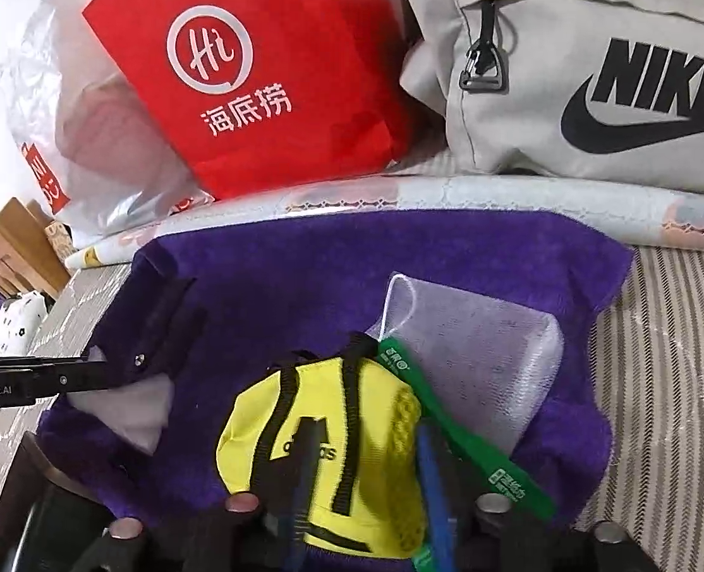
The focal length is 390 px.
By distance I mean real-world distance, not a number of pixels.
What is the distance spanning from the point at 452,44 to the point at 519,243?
14.8cm

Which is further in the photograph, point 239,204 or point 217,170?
point 217,170

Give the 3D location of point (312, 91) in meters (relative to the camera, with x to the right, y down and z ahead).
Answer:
(-0.031, -0.151, 0.275)

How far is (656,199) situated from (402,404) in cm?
18.7

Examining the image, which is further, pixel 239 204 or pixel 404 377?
pixel 239 204

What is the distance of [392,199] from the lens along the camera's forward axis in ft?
0.781

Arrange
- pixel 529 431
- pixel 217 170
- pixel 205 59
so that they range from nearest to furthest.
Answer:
1. pixel 529 431
2. pixel 205 59
3. pixel 217 170

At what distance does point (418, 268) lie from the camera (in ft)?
0.715

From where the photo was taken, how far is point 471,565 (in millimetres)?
58

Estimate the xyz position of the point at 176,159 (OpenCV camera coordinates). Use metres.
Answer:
(-0.198, -0.148, 0.396)

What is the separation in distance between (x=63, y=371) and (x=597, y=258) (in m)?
0.305

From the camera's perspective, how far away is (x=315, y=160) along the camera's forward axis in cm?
32.6

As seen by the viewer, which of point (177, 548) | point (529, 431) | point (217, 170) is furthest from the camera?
point (217, 170)

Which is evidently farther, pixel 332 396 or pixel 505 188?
pixel 505 188

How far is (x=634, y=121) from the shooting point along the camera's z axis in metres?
0.166

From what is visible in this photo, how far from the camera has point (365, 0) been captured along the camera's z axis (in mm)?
244

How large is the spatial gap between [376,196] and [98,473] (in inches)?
10.34

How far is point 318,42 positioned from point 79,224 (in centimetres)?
36.0

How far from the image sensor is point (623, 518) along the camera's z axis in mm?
112

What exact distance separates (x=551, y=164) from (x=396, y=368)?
6.20 inches

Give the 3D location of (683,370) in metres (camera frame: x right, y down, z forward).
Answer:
(0.166, 0.037, 0.140)

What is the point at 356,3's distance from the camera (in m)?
0.236

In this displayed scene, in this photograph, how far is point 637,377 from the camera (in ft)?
0.490
